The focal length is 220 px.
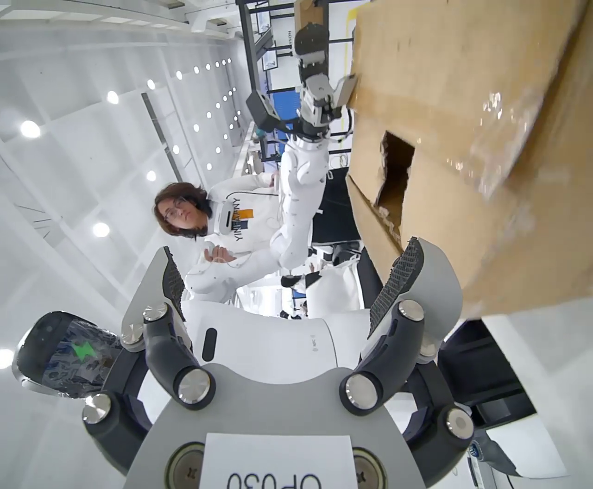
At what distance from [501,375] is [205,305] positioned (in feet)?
3.019

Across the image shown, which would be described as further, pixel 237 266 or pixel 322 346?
pixel 237 266

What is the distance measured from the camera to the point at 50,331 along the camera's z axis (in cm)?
43.2

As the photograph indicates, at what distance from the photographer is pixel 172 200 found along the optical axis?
904mm

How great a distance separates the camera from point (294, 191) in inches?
21.69

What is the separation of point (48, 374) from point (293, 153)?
2.165 feet

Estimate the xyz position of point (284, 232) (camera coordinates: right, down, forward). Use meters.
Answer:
(-0.004, -0.006, 0.679)

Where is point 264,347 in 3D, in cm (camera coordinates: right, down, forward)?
(-4.4, 24.0, 47.0)

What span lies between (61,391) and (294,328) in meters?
0.485

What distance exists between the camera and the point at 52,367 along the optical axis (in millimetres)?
399

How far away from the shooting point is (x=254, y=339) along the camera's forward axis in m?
0.478

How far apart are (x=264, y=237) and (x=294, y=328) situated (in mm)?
430

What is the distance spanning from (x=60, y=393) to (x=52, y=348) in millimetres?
90

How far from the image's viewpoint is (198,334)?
46.1cm

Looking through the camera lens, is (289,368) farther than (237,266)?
No

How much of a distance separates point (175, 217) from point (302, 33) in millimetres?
786

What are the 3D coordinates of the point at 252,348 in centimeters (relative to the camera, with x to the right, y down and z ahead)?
(-6.8, 23.9, 46.2)

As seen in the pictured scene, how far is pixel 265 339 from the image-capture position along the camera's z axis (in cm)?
48.7

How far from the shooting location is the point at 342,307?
65.72 inches

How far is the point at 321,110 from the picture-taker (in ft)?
1.180
